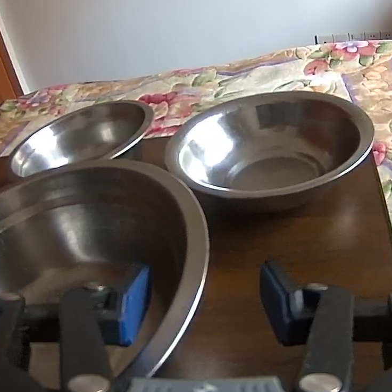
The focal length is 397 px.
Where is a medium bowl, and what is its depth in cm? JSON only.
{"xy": [269, 153], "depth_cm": 28.3}
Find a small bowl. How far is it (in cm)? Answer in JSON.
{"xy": [81, 137], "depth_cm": 34.0}
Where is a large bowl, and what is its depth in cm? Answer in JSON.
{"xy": [77, 232], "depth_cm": 19.8}
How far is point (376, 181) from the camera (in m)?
0.242
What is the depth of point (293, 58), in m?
1.171
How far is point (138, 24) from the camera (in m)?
1.957
